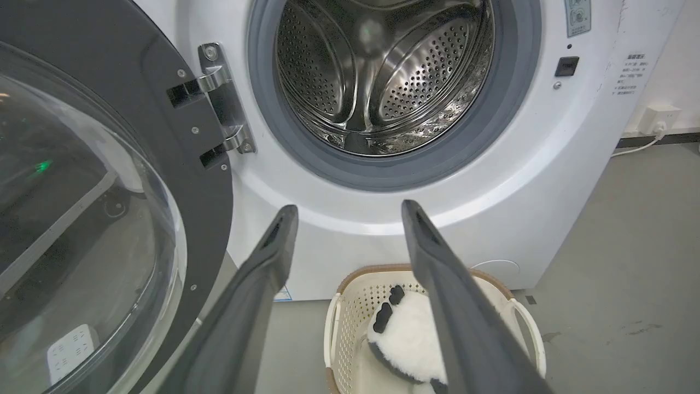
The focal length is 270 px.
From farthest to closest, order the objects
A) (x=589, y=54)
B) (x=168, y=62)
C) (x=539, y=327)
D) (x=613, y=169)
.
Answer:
(x=613, y=169), (x=539, y=327), (x=589, y=54), (x=168, y=62)

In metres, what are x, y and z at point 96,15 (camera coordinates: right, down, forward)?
(-0.194, -0.135, 0.195)

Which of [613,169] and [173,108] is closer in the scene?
[173,108]

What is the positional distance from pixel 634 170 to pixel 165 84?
1.267 meters

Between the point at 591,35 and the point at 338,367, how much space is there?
54.6 cm

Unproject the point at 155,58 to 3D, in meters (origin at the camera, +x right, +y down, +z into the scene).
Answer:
(-0.176, -0.120, 0.239)

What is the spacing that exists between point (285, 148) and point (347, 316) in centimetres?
33.5

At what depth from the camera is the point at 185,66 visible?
0.264 m

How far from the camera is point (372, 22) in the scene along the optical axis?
59.4cm

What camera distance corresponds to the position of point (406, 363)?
41.6 centimetres

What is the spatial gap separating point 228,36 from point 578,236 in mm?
883

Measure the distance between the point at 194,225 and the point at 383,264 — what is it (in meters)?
0.329

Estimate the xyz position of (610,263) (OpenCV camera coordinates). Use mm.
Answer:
(630, 177, 608)

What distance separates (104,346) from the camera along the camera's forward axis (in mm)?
265

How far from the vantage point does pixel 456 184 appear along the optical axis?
41.2 cm

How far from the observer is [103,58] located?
0.678 ft

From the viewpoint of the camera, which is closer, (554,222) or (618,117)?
(618,117)

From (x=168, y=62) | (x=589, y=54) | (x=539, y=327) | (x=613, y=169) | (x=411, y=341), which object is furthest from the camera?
(x=613, y=169)

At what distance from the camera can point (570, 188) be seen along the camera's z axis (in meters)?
0.387

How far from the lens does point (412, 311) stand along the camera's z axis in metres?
0.454

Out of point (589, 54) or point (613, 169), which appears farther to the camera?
point (613, 169)

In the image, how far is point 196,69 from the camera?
12.19 inches

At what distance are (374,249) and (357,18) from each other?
1.644ft
